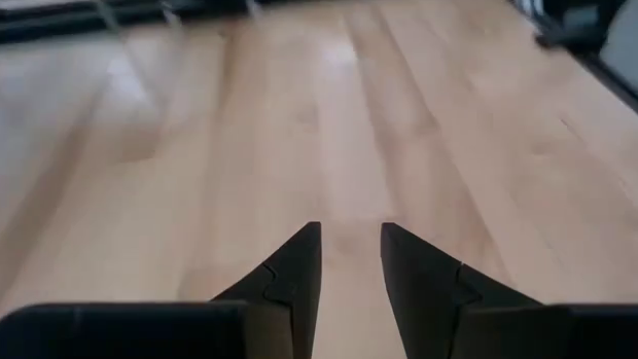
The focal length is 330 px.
From the camera's point of view, is point <523, 162> more than 19 in away? no
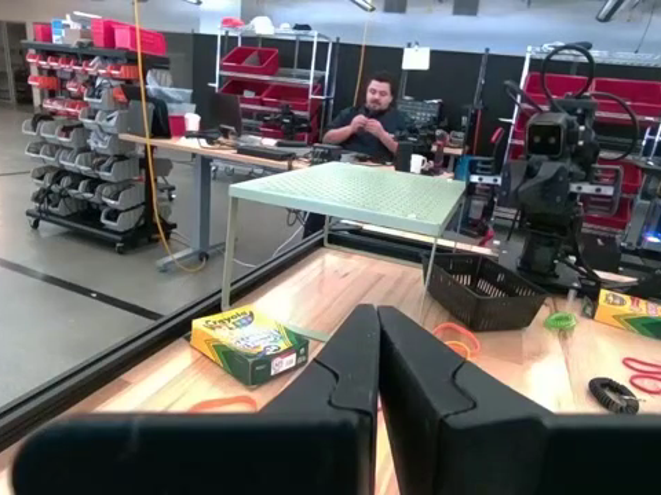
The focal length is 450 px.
From the camera's point of view, is point <409, 356> more than 7 in away? no
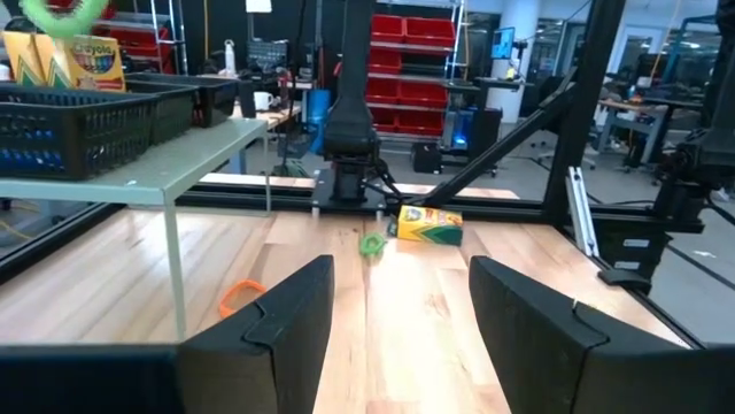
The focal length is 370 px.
From the camera's point of view, is point <419, 127> more than 370 in away? no
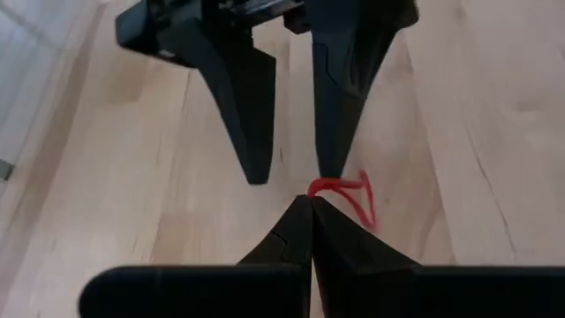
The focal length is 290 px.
From the camera's point of view, is point <154, 85> more than 5 in away? yes
